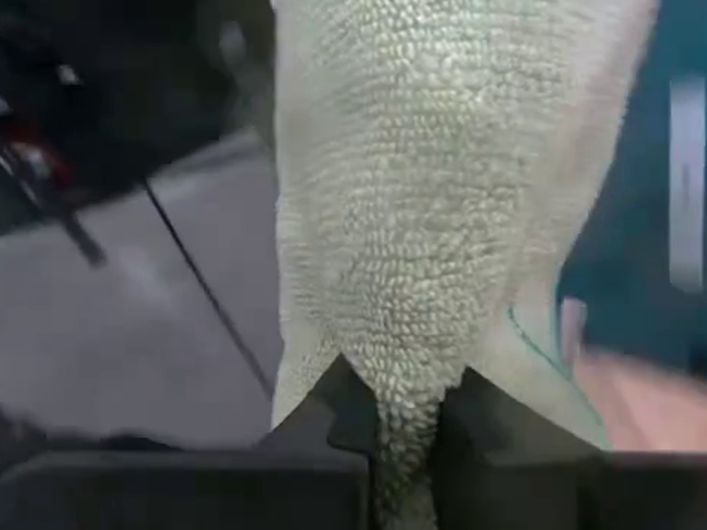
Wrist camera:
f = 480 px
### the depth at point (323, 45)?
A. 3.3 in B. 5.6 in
A. 3.3 in

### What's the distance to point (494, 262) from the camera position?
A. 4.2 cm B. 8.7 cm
B. 8.7 cm

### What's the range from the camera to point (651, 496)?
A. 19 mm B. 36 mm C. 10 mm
B. 36 mm

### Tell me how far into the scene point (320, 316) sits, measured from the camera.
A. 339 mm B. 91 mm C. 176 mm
B. 91 mm

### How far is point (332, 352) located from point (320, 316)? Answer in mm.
7 mm

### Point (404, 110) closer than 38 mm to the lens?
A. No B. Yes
A. No

